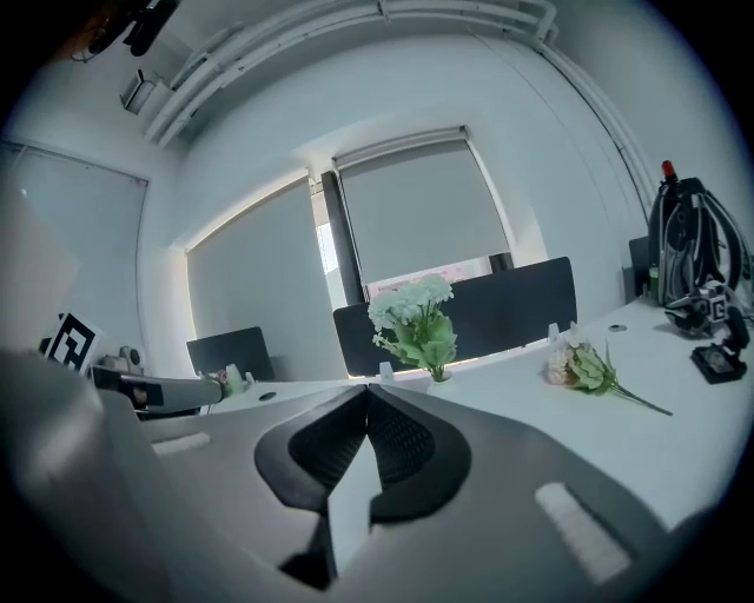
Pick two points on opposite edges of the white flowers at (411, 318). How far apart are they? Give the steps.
Actual size ≈ 12.3 cm
Opposite edges: (409, 283), (415, 367)
Apparent size = √((415 - 409)² + (367 - 283)²) = 84 px
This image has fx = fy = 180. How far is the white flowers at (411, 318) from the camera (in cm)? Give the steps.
Depth = focal length × actual size / apparent size = 180 × 12.3 / 84 = 26.4 cm
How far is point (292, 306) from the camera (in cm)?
81.7
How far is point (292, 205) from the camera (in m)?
0.802
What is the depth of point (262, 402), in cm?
50.0
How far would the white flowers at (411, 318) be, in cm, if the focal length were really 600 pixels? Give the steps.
Depth = focal length × actual size / apparent size = 600 × 12.3 / 84 = 87.9 cm
